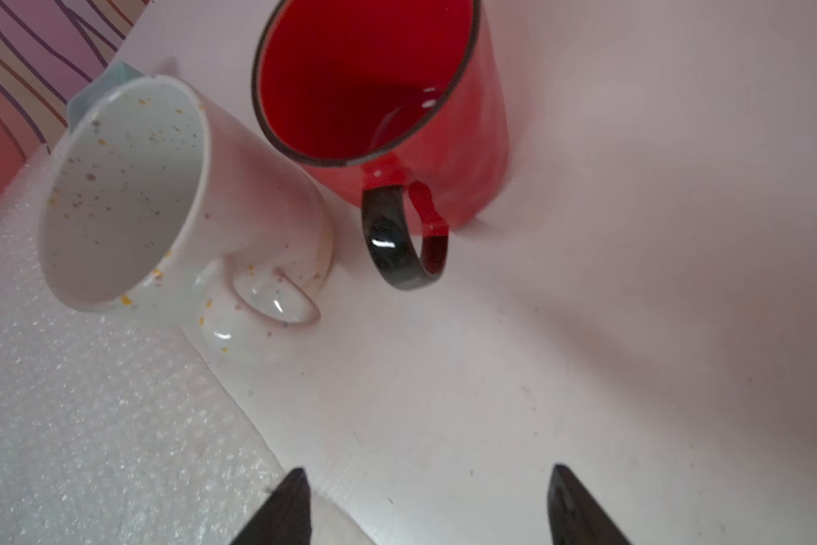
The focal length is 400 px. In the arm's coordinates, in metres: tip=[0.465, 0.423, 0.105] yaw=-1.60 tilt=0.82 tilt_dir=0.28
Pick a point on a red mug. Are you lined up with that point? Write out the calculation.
Red mug: at (424, 147)
Going straight down, the gripper lands at: (499, 450)
Offset right in the image ≈ -0.006 m
Offset up in the image ≈ 0.090 m
Image right, in the arm's axes = (cos(yaw), sin(yaw)) = (cos(-1.60), sin(-1.60)) = (-0.029, -1.000)
Image up, in the arm's axes = (-sin(yaw), cos(yaw)) = (1.000, -0.029)
Move = offset right · image right + offset up · image up = -0.006 · (-0.029, -1.000) + 0.090 · (1.000, -0.029) = (0.090, 0.003) m
Target = tip + move = (0.465, 0.423) + (0.090, 0.003) = (0.555, 0.426) m
Length of the move = √(0.090² + 0.003²) = 0.090 m
Lined up (within 0.02 m)? 0.090 ≥ 0.02, so no
